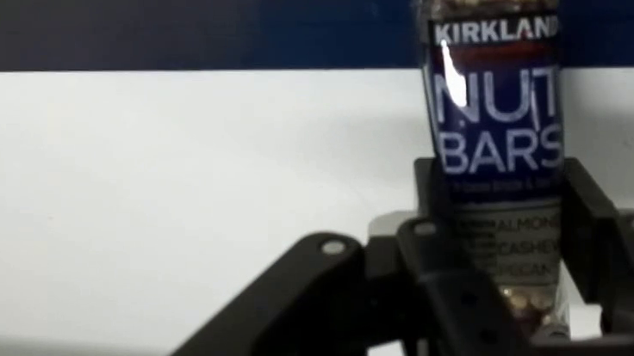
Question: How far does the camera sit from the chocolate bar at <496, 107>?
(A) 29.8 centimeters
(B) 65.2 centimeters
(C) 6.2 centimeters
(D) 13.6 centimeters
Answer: (D) 13.6 centimeters

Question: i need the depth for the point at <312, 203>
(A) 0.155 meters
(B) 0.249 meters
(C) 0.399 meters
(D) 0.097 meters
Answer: (B) 0.249 meters

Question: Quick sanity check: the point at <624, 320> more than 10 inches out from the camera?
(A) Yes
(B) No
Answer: (B) No

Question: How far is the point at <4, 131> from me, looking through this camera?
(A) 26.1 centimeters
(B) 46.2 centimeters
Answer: (A) 26.1 centimeters

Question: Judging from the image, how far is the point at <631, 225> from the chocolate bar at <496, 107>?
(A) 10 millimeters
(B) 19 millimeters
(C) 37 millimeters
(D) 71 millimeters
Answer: (C) 37 millimeters

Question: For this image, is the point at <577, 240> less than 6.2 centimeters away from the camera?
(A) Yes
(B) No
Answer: (B) No

